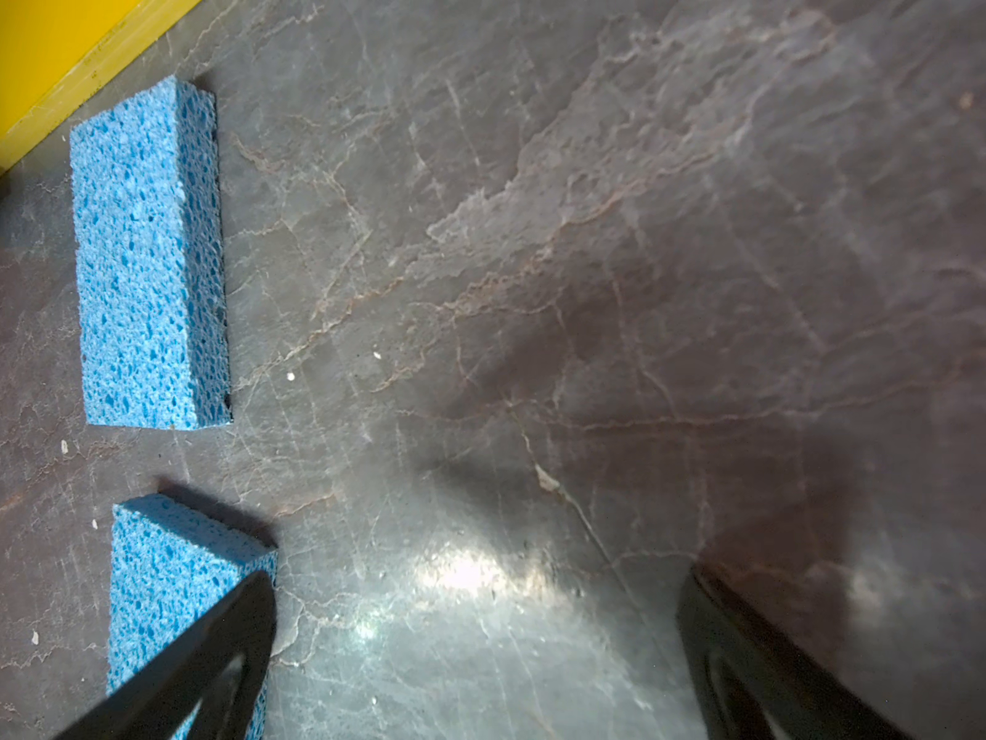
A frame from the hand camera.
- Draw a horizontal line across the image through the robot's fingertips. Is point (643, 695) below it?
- yes
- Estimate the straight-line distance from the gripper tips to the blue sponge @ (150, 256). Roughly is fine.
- 160 millimetres
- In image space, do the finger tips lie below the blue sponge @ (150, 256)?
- yes
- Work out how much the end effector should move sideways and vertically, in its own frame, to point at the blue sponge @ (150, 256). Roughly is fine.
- left: 118 millimetres and up: 50 millimetres
